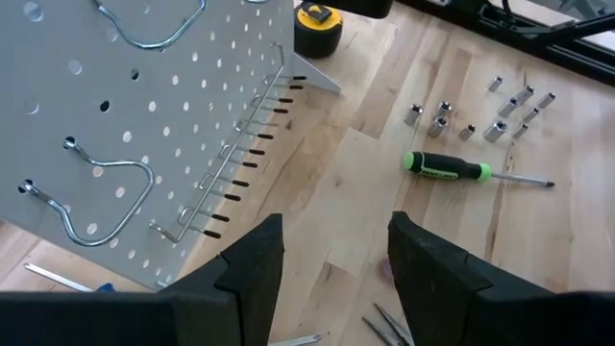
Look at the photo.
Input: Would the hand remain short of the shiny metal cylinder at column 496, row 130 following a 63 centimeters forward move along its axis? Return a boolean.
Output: False
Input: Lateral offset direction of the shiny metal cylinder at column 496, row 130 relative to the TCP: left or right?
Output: Right
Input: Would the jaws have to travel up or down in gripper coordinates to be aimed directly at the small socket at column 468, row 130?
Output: Down
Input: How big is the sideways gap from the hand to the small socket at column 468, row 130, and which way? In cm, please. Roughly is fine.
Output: Right 21 centimeters
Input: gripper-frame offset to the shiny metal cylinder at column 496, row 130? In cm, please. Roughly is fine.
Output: Right 25 centimeters, then down 3 centimeters, then forward 33 centimeters
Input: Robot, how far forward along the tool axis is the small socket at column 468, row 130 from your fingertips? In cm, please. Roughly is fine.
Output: 33 centimeters
